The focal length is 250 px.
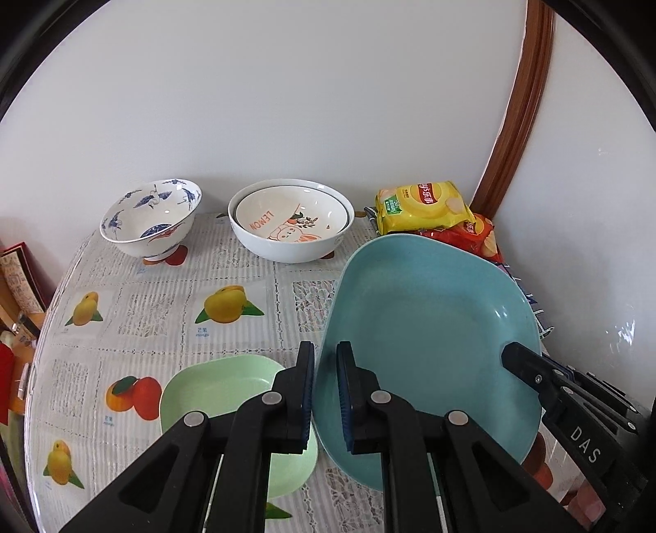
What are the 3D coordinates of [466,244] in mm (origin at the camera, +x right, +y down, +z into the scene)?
(277, -80, 430)

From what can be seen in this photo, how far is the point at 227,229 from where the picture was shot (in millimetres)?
420

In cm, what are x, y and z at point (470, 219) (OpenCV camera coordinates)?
(26.3, -11.9, 38.9)

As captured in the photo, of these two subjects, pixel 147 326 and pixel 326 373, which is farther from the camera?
pixel 147 326

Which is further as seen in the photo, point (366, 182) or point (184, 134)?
point (366, 182)

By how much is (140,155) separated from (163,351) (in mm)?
357

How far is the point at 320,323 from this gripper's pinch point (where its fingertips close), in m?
0.189

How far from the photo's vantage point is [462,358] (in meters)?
0.150

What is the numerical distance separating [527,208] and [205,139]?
2.379ft

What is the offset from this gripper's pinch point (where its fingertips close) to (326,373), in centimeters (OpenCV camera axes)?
(0.2, 0.7, -1.4)

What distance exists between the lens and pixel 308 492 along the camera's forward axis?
182 mm

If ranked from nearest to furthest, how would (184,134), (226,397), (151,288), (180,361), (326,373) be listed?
(326,373)
(226,397)
(180,361)
(151,288)
(184,134)

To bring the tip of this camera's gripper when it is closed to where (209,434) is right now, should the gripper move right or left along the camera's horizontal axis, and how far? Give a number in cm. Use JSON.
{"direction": "left", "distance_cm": 3.5}

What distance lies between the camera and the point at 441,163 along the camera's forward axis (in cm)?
49.6

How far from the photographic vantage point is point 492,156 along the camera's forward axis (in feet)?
1.595

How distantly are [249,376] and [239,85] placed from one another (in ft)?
1.409

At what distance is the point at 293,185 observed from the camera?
0.441 m

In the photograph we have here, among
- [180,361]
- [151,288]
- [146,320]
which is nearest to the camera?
[180,361]

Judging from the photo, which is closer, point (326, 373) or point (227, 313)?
point (326, 373)

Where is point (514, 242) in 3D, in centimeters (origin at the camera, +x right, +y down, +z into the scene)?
(49.7, -11.2, 51.3)

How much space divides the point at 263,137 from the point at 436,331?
414 millimetres

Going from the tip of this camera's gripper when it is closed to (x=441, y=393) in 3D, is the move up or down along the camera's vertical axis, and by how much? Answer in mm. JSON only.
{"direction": "down", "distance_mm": 34}

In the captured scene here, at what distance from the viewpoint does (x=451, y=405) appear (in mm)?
134

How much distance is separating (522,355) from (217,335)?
11.92 inches

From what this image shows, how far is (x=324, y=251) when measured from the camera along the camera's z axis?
0.353 m

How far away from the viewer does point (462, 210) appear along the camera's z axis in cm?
39.0

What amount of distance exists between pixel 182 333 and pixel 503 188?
75.7cm
